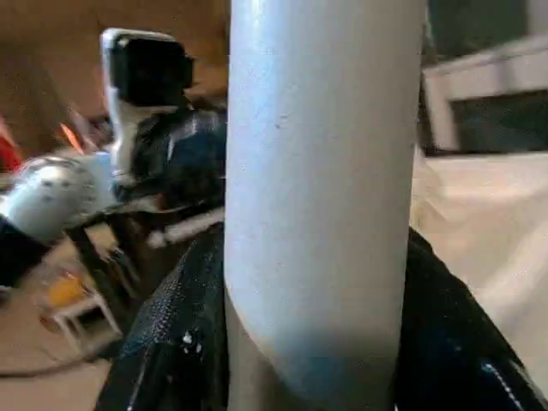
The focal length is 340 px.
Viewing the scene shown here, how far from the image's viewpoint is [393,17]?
0.062 m

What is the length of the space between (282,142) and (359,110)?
1.5 cm

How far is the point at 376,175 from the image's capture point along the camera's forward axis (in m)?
0.064

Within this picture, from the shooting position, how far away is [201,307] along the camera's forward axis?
6.7 centimetres

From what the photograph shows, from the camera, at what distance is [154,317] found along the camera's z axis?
0.066 meters

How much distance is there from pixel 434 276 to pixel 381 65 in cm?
4.6

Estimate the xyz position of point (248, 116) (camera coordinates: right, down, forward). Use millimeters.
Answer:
(-5, -18, 69)

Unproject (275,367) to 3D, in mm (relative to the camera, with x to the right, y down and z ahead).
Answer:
(0, 32, 67)

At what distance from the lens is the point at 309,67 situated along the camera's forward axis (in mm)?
62

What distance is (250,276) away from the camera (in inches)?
2.68

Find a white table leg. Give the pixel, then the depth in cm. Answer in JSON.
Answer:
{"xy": [324, 188], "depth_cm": 6.3}

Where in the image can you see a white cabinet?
(489,102)

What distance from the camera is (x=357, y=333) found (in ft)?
0.217

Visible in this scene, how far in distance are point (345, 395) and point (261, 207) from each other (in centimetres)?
4.2

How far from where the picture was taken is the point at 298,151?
2.48 inches
